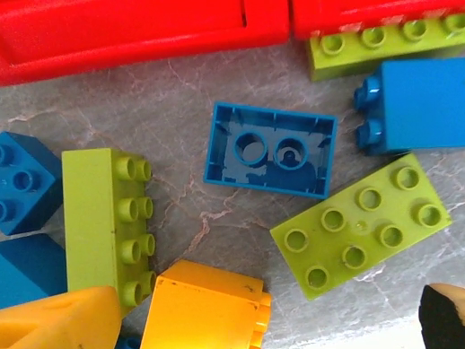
Q: Which half of the frame is the better place to drop a tool that must not touch the lime green brick at x=392, y=208, right or left?
A: left
Q: If an outpainting tool extended the scene outward past the blue brick at x=273, y=150, away from the lime green brick at x=392, y=208, which border would grow, left or right?
A: left
